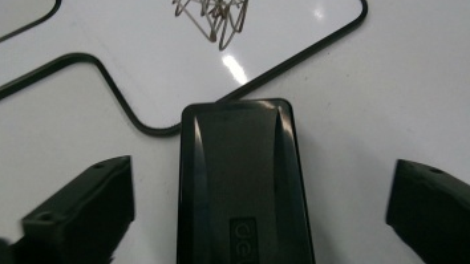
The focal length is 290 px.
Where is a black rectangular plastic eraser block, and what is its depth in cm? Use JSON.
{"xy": [246, 263], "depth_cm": 10.0}
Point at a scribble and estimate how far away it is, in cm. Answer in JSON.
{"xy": [219, 11], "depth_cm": 18.2}
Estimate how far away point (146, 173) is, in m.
0.145
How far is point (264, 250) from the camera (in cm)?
10.1
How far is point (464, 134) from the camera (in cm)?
14.4
